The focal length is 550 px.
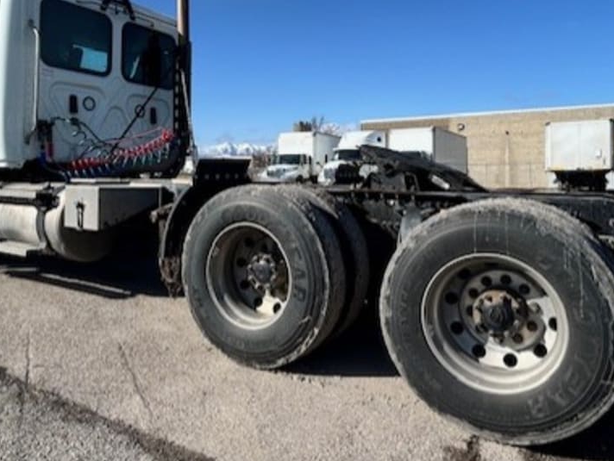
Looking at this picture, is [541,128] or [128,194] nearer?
[128,194]

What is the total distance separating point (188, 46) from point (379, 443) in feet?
17.6

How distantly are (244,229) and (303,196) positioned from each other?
478 mm

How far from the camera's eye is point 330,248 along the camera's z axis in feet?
11.1

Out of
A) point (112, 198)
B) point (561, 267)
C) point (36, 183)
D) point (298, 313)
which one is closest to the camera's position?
point (561, 267)

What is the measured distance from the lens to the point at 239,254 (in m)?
3.96

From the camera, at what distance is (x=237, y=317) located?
3843 mm

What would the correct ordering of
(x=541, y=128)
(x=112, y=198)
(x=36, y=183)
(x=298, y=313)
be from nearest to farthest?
(x=298, y=313) → (x=112, y=198) → (x=36, y=183) → (x=541, y=128)

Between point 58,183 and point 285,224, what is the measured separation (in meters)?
3.10

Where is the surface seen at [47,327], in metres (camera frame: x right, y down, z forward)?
(-2.10, 0.78, 4.50)

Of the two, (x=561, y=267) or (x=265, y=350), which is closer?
(x=561, y=267)

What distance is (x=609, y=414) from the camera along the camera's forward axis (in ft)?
10.7

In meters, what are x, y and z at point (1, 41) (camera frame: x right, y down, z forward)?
(-3.06, -1.89, 5.28)

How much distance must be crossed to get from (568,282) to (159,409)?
7.28ft

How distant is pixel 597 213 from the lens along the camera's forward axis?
9.95ft

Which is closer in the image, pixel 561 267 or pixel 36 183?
pixel 561 267

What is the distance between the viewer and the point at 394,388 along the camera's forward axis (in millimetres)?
3510

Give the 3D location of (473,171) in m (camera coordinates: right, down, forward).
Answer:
(13.20, -4.83, 44.17)

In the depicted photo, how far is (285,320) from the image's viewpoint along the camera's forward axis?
3536 millimetres

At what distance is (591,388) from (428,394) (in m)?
0.77

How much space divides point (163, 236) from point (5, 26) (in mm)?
2954

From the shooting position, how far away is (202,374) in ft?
11.9

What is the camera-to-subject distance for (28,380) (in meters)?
3.46
